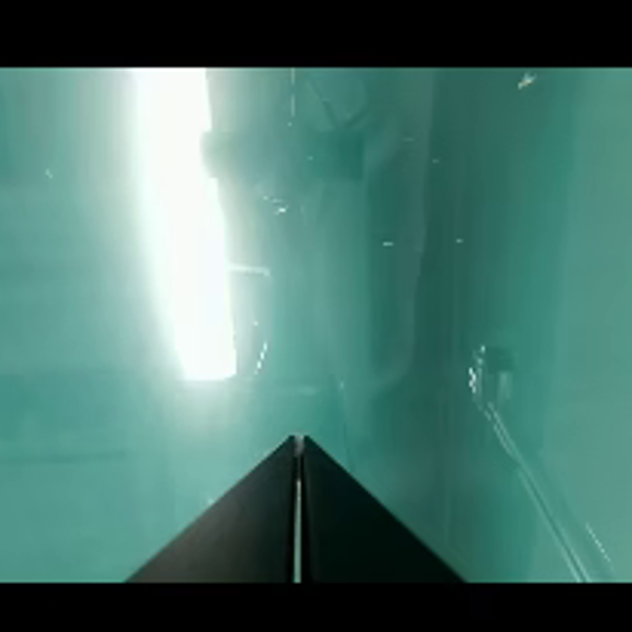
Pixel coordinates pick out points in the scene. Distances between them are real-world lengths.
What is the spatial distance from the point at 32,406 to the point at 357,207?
20.3 centimetres

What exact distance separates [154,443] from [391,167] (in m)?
0.19

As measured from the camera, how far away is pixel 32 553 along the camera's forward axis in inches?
16.77

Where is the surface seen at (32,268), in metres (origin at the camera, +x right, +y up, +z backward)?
(-0.141, 0.024, -0.365)

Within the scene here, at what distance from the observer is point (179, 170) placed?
1.144 feet

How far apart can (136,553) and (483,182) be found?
28.5cm

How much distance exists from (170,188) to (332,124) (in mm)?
83

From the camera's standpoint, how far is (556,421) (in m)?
0.40

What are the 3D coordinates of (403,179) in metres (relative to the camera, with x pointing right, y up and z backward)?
(0.041, 0.065, -0.352)

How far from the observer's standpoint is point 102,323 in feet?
1.23

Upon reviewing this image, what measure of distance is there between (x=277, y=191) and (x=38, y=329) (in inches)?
5.64

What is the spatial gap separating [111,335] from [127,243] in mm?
51

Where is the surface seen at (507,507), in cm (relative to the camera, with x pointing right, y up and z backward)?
(10.9, -10.9, -41.9)

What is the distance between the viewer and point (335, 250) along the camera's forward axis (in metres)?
0.36

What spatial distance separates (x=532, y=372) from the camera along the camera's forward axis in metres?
0.39

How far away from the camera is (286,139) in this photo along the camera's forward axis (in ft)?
1.13

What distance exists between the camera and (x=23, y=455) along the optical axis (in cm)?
40.3

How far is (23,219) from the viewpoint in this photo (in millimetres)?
356
